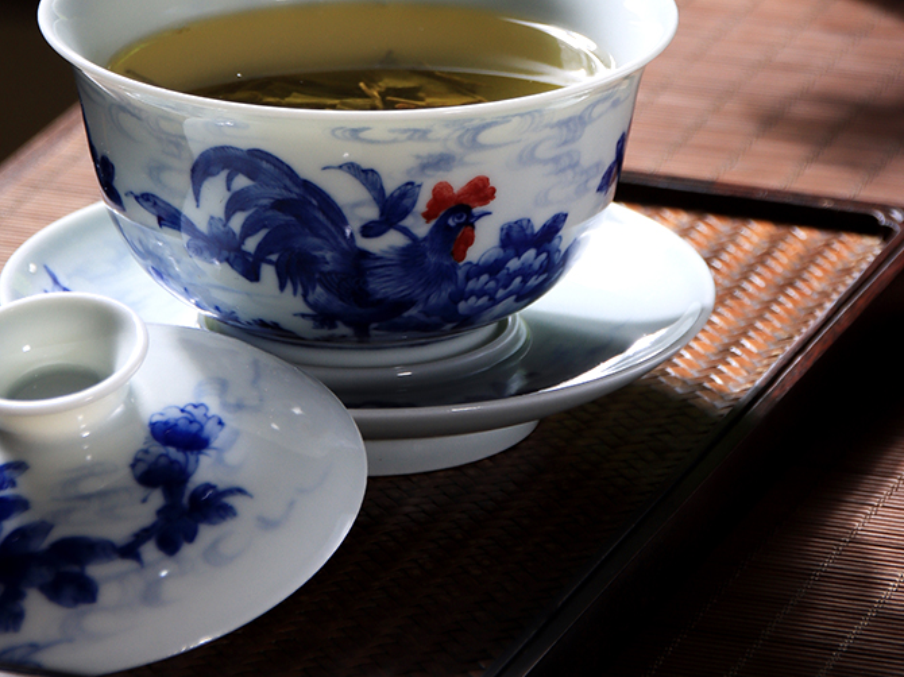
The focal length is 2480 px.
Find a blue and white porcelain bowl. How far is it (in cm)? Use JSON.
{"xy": [358, 173], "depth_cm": 37.8}
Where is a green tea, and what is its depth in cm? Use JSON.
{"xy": [360, 58], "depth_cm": 43.4}
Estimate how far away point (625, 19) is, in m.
0.417
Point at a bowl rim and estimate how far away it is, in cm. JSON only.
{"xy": [324, 112], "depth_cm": 37.1}
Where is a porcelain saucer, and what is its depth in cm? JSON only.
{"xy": [463, 393], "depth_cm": 40.0}
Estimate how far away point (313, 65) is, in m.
0.431
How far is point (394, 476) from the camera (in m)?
0.398
